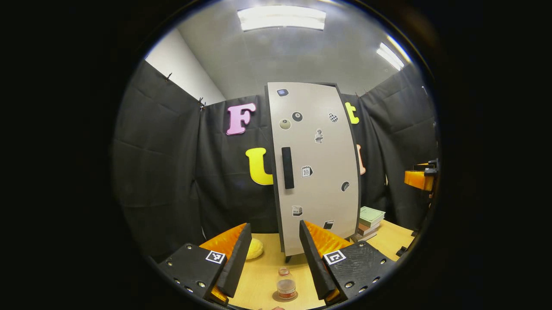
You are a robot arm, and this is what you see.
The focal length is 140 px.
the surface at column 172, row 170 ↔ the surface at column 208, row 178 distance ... 32.4 cm
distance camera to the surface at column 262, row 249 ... 62.2 cm
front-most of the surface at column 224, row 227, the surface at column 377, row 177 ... the surface at column 377, row 177
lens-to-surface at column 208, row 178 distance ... 105.2 cm
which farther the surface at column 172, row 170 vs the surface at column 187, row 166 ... the surface at column 187, row 166
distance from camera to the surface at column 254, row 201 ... 97.7 cm
